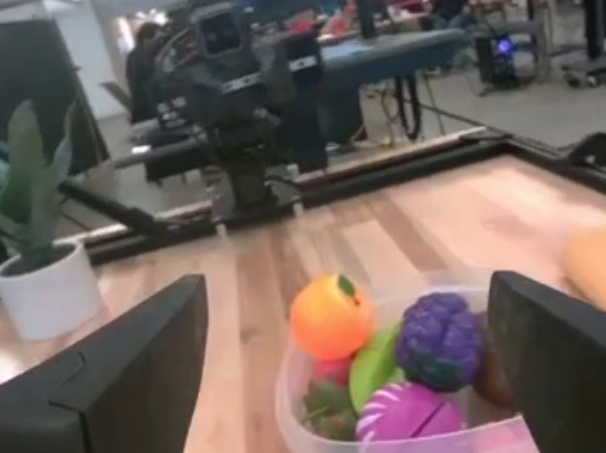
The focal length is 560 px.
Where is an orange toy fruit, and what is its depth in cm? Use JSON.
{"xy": [331, 306], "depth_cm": 34.9}
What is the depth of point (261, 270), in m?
0.61
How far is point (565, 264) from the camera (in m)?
0.45
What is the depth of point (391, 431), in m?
0.27
